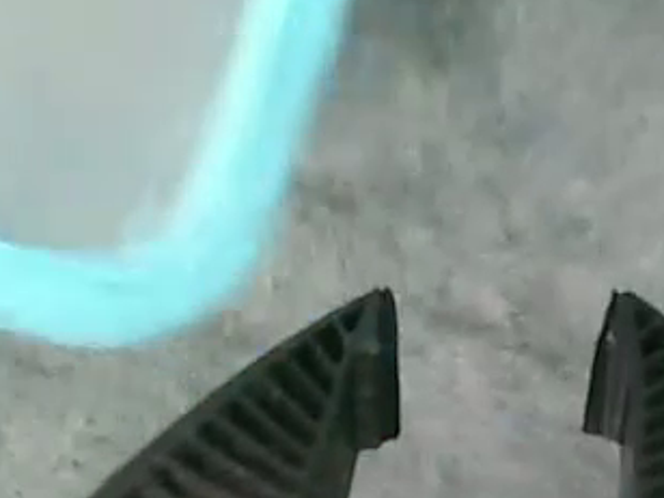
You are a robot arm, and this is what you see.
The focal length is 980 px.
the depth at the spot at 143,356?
24.5 centimetres
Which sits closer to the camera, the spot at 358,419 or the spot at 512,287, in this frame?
the spot at 358,419
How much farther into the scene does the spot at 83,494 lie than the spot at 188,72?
4.6 centimetres
